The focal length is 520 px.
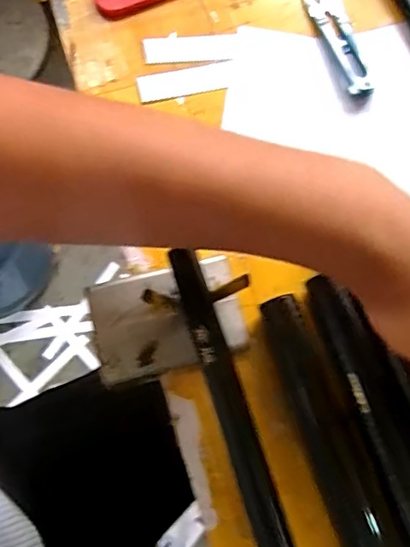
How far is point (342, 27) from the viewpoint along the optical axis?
14.17 inches

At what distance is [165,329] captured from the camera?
28.8 cm

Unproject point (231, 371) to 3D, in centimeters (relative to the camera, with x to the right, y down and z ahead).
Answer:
(1.4, 5.4, 28.6)

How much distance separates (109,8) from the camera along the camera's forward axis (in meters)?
0.361

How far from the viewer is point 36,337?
1019mm

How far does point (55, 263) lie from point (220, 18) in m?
0.785

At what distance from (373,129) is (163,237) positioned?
0.179m

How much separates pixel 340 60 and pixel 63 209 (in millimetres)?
226

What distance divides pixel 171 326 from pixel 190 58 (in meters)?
0.185

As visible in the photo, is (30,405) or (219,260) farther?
(30,405)

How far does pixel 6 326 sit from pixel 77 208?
870 millimetres

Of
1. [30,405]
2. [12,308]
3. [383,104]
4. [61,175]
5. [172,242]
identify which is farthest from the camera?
[12,308]

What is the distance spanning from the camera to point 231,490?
267 millimetres

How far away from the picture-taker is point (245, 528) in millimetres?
260

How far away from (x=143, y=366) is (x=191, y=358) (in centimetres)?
2.7

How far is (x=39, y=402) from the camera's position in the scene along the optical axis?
49.7 centimetres

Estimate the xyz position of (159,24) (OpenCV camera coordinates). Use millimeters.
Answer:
(-31, -170, 359)

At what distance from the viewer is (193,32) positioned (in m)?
0.358

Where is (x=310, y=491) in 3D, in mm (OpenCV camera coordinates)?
(55, 113, 268)

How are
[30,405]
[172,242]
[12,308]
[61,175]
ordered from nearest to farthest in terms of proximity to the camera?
[61,175]
[172,242]
[30,405]
[12,308]

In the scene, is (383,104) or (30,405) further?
(30,405)

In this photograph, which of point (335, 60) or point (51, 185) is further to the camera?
point (335, 60)

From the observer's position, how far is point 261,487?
0.877ft
